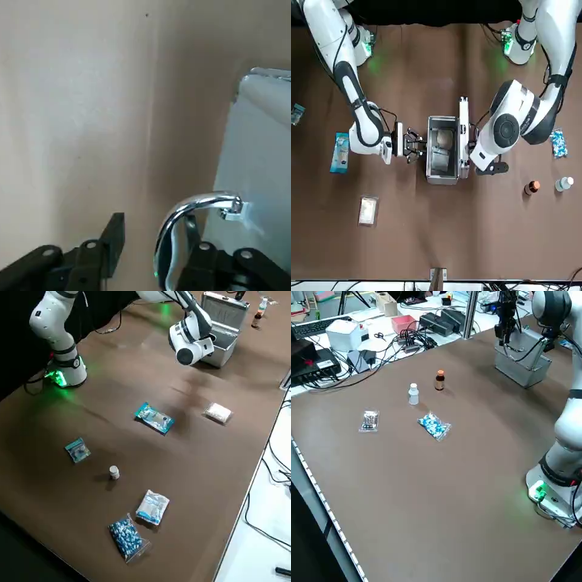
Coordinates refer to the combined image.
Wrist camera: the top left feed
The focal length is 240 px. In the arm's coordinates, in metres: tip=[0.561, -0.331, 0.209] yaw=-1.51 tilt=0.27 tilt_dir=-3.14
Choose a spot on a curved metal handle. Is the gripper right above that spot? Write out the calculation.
Curved metal handle: pixel (199, 200)
Where the gripper would land: (165, 128)
Error right in the picture ≈ 0.031 m
Error up in the picture ≈ 0.009 m (as if seen from straight overhead; perspective puts the point's pixel below the landing spot)
Picture right, in the arm's axes = (cos(yaw), sin(yaw)) = (cos(-1.51), sin(-1.51)) = (0.061, -0.998)
Picture up, in the arm's axes = (-sin(yaw), cos(yaw)) = (0.998, 0.061)
Move = error right × picture right + error up × picture up = 0.031 × (0.061, -0.998) + 0.009 × (0.998, 0.061) = (0.011, -0.030) m
New position = tip + move = (0.561, -0.331) + (0.011, -0.030) = (0.572, -0.361) m
Distance to move = √(0.011² + (-0.030)²) = 0.032 m
Lined up (within 0.02 m)? 0.032 ≥ 0.02, so no
